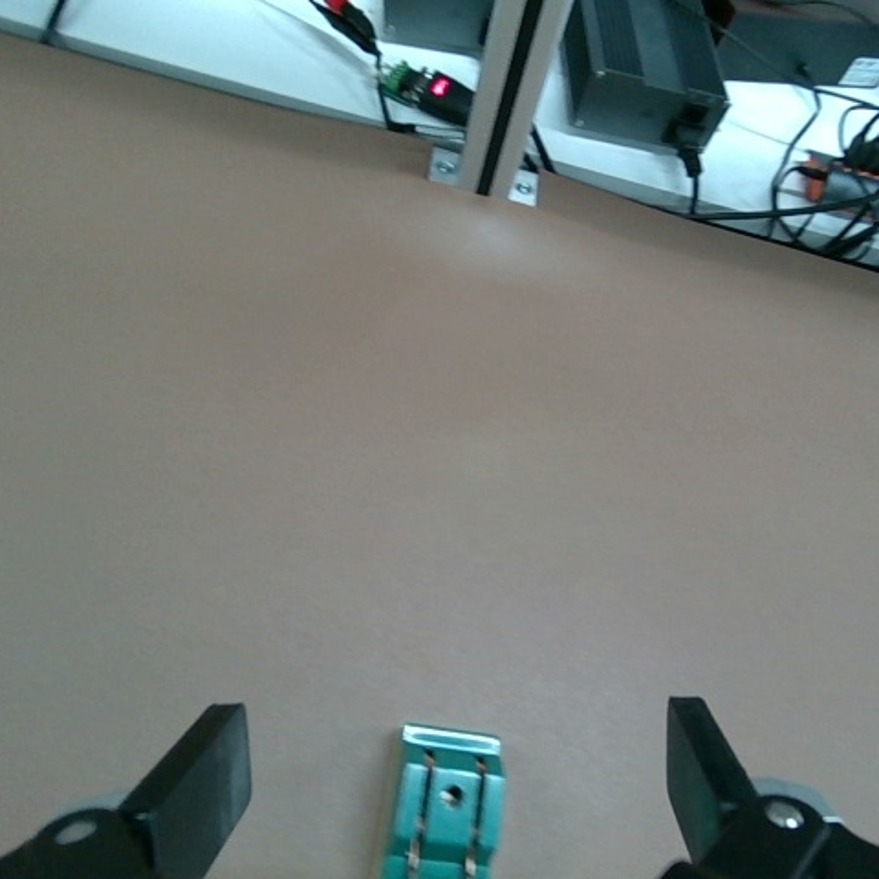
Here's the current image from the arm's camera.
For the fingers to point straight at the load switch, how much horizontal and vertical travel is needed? Left by 1.2 cm, down by 9.4 cm
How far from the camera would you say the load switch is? About 27.2 cm
